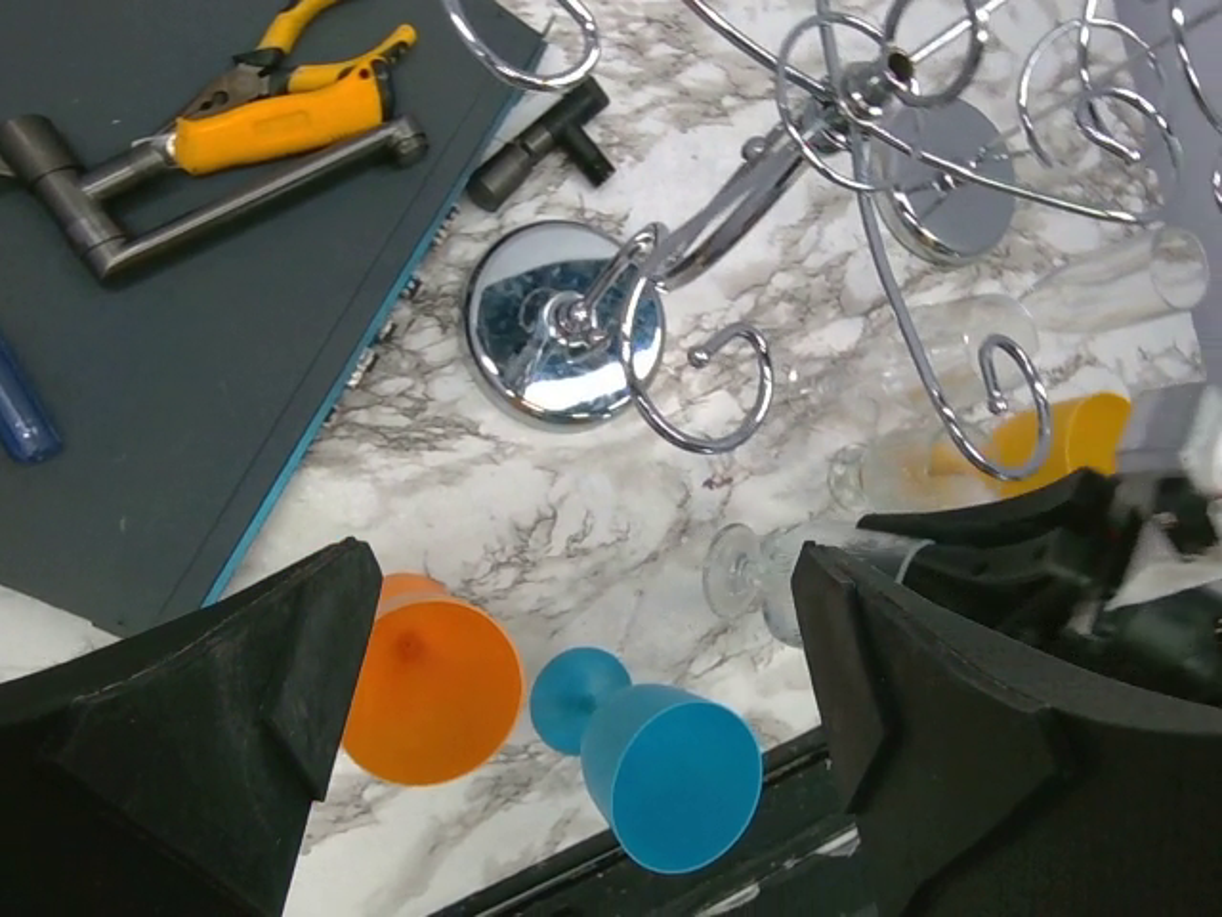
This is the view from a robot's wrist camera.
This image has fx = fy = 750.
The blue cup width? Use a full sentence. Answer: A grasp on the blue cup requires a jaw opening of about 7.6cm.
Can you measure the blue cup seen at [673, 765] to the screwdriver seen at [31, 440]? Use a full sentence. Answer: The Euclidean distance from the blue cup seen at [673, 765] to the screwdriver seen at [31, 440] measures 37.7cm.
